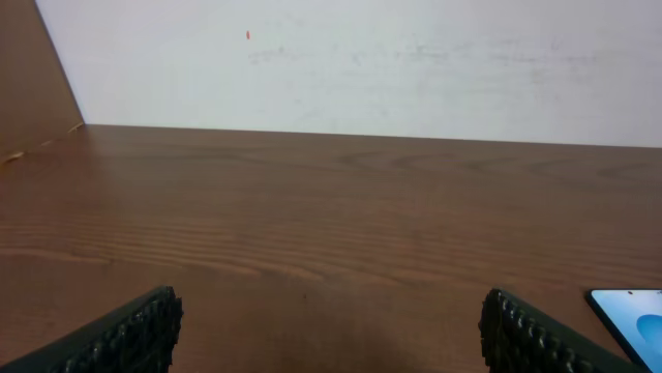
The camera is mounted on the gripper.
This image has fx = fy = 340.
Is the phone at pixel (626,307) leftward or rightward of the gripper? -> Right.
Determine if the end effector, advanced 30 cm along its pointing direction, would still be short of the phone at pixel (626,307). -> No.
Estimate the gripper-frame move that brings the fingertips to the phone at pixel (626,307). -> Right: 25.0 cm / down: 14.4 cm / forward: 13.9 cm.
